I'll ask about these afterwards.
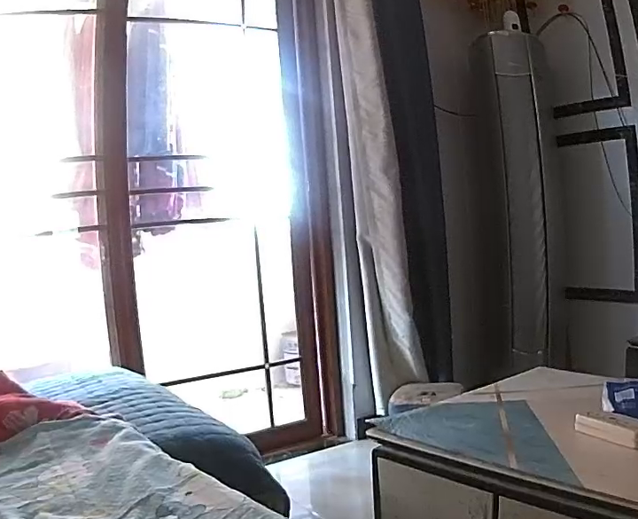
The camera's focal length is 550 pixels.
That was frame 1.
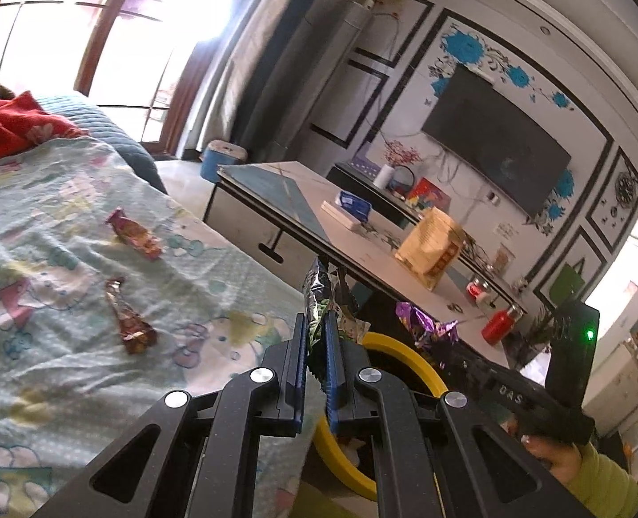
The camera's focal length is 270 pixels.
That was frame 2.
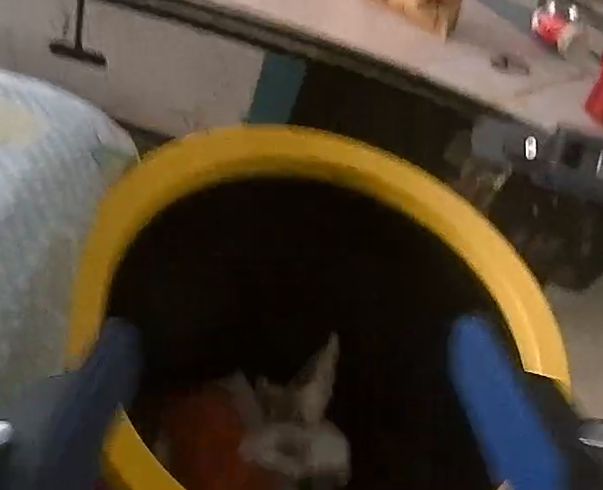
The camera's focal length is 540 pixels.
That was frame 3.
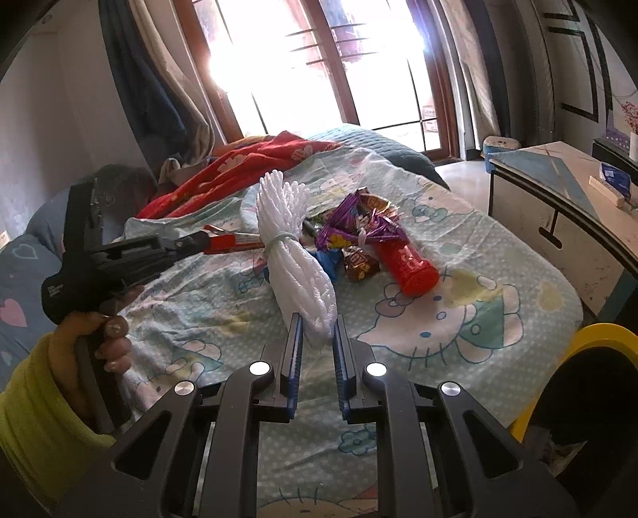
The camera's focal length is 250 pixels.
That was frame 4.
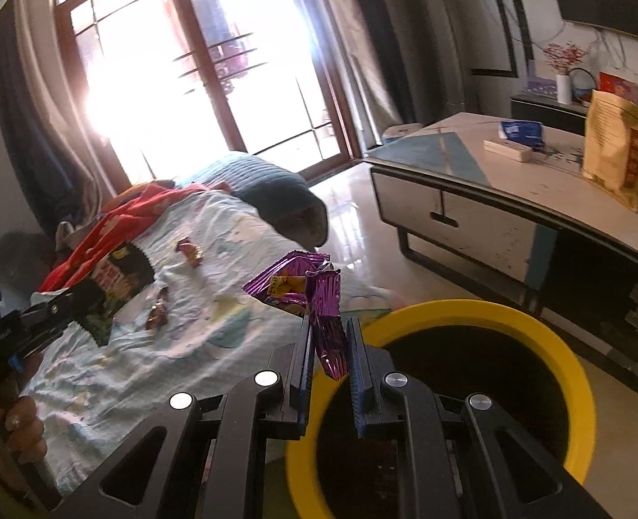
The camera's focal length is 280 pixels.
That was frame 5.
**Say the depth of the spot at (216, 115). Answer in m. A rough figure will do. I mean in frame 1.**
Maybe 2.1 metres.

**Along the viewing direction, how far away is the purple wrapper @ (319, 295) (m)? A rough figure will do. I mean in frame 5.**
That's 0.1 metres.

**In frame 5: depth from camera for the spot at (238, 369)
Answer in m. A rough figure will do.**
About 0.2 metres.

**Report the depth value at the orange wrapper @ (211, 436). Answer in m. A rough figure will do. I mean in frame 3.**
0.4 metres or so.

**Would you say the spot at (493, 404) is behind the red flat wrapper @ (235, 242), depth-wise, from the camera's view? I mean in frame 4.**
No

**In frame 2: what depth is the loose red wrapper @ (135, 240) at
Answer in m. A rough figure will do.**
That's 0.2 metres.

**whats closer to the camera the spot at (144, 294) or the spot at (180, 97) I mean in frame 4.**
Pretty sure it's the spot at (144, 294).

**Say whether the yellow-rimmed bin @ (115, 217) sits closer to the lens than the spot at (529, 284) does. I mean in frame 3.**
Yes

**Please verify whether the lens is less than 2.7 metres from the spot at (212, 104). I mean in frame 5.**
Yes

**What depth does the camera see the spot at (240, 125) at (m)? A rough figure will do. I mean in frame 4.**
1.4 metres, roughly.

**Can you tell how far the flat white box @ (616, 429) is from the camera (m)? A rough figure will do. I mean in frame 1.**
It's about 0.8 metres away.

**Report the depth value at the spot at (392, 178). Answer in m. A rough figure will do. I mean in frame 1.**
Depth: 2.0 metres.

